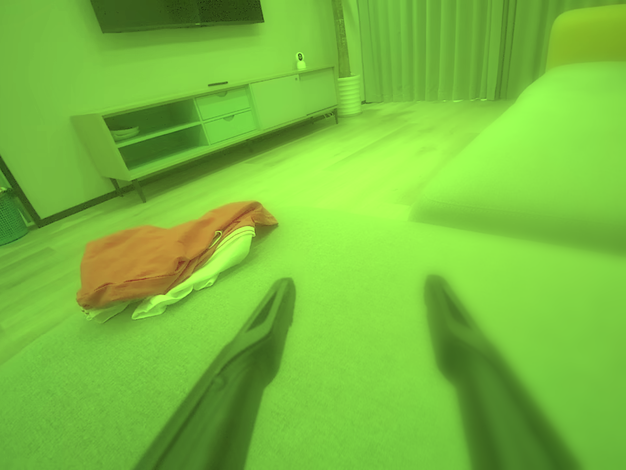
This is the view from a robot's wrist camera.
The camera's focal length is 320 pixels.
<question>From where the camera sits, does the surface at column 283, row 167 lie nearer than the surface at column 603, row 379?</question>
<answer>No</answer>
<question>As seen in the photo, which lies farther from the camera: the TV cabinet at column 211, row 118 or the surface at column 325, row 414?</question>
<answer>The TV cabinet at column 211, row 118</answer>
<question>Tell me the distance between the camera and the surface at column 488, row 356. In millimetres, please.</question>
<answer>68 millimetres</answer>
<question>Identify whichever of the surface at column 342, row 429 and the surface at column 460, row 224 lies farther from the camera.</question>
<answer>The surface at column 460, row 224</answer>
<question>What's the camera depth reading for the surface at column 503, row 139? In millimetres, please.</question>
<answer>725 millimetres</answer>
